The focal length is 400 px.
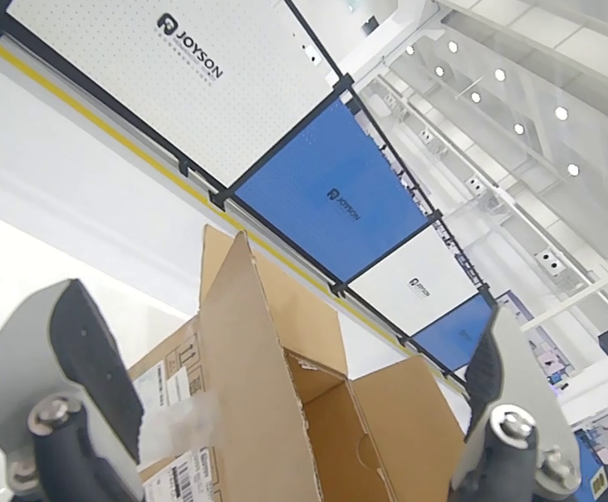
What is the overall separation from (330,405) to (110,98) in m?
2.29

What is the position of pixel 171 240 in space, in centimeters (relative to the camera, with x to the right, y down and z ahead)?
(-69.1, -5.5, 206.4)

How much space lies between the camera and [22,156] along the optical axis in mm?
1554

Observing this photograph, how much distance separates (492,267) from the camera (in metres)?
7.79

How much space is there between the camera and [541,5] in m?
6.68

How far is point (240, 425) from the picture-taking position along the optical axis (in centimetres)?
28.8

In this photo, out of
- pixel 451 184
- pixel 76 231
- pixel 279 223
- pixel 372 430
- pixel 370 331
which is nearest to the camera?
pixel 372 430

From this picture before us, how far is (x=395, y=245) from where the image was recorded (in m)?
3.60

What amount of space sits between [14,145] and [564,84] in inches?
318.72

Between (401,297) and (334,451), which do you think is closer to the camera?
(334,451)

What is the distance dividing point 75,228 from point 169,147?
113.9cm

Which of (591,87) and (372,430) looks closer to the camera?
(372,430)

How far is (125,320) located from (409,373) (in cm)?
42.3

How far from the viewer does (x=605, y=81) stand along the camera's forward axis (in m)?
5.97

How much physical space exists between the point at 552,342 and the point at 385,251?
519.6 centimetres

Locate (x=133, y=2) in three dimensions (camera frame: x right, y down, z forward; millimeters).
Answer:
(-848, -1230, 2008)

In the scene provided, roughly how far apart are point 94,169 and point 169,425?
1855mm

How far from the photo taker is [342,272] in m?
3.68

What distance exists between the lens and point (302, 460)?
0.22m

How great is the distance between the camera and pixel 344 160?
2895 mm

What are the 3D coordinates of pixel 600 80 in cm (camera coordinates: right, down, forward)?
(448.8, -260.1, 617.1)

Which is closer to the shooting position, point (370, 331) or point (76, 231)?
point (76, 231)

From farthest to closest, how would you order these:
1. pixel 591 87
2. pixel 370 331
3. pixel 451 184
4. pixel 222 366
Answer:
1. pixel 451 184
2. pixel 591 87
3. pixel 370 331
4. pixel 222 366
